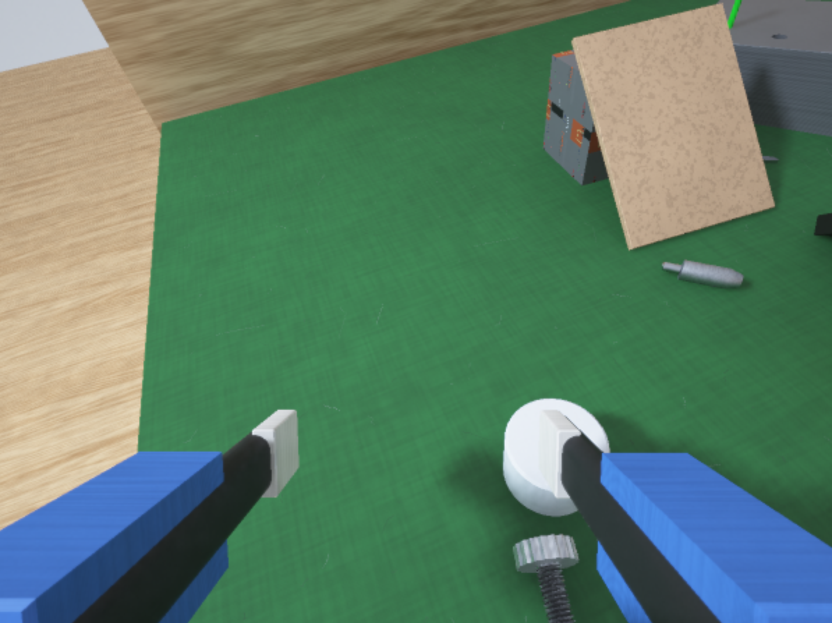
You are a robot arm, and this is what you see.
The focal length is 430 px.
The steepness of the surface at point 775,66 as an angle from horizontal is 90°.
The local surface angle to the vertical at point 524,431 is 90°.
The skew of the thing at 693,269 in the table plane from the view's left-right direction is 27°.
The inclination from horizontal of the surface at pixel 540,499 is 90°.
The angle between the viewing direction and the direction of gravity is 44°.
